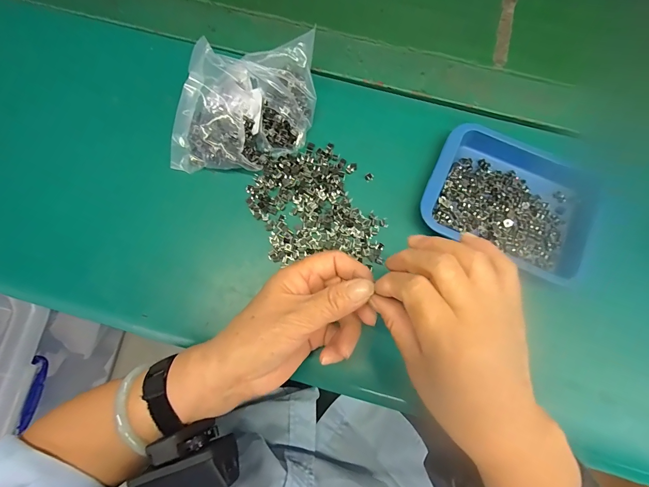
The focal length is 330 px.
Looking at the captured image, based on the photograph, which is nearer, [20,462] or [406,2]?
[20,462]

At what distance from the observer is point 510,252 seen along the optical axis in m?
0.310

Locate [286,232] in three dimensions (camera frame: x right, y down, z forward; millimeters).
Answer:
(-36, -11, 316)

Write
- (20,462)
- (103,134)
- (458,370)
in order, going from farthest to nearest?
(103,134)
(20,462)
(458,370)

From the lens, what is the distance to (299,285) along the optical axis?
0.238 metres

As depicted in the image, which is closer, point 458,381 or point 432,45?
point 458,381

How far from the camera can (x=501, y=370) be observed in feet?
0.588

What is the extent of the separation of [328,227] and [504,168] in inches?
7.39

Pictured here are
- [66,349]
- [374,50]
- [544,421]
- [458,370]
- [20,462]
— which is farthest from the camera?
[66,349]

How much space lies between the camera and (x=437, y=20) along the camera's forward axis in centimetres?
39.1

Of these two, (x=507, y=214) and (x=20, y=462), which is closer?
(x=20, y=462)

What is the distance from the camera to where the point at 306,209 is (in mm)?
321

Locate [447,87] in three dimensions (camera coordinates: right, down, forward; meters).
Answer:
(0.127, -0.161, 0.345)

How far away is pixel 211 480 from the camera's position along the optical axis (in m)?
0.217

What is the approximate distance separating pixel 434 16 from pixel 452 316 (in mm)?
377

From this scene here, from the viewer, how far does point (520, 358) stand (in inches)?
7.53

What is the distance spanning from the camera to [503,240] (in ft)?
1.032

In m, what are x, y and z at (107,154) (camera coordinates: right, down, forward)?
(-0.414, -0.169, 0.635)

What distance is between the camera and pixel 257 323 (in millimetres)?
220

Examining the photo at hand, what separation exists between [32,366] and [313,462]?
0.649m

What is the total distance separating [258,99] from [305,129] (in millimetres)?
51

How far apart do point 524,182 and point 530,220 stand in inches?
1.54

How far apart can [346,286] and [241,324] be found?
0.075 m
